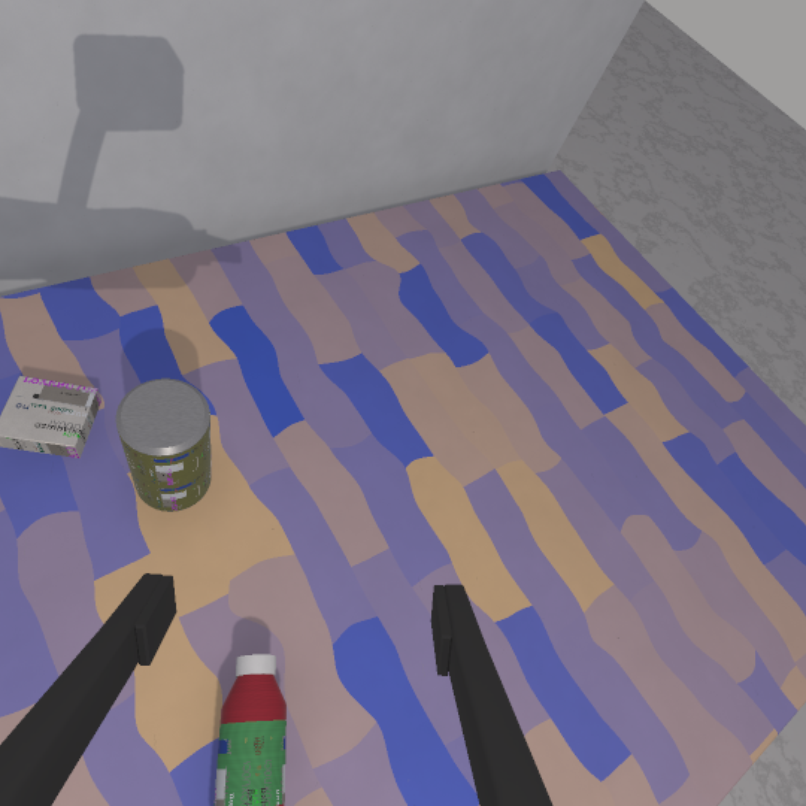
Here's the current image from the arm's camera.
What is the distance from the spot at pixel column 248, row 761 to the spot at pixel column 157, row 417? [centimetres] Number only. 24.6
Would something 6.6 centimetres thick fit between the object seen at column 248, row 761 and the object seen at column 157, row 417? Yep
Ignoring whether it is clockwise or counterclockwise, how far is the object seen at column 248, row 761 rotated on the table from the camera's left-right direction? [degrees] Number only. 85
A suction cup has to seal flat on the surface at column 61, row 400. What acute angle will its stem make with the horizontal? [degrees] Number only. 90
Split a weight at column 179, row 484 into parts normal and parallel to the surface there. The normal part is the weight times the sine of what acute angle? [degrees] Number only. 0
